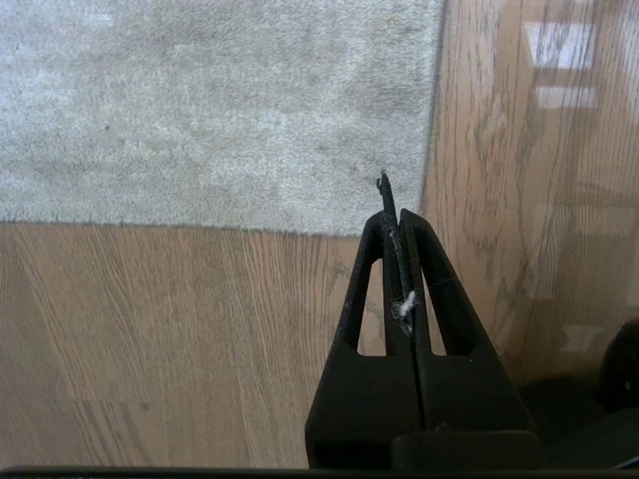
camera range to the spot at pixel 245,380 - 609 mm
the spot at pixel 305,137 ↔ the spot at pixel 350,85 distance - 68 mm
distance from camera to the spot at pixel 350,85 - 423 mm
